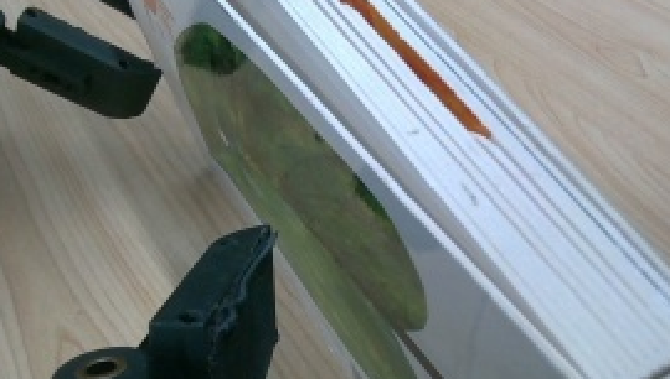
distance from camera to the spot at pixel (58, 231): 230 mm
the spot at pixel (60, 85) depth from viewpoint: 175 mm
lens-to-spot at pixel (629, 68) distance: 269 mm
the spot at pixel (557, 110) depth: 253 mm
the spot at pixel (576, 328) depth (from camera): 61 mm
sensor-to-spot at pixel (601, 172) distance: 227 mm
